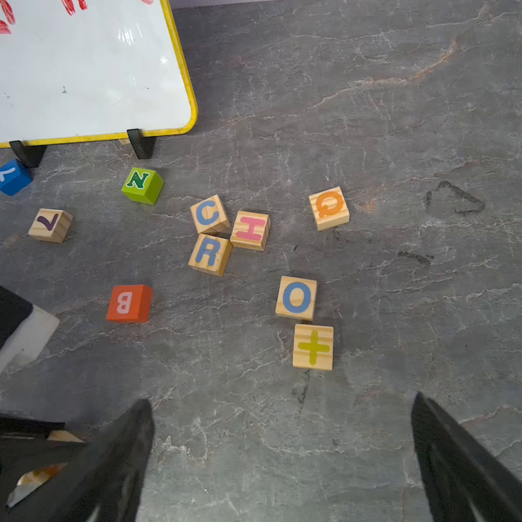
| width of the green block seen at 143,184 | 0.034 metres |
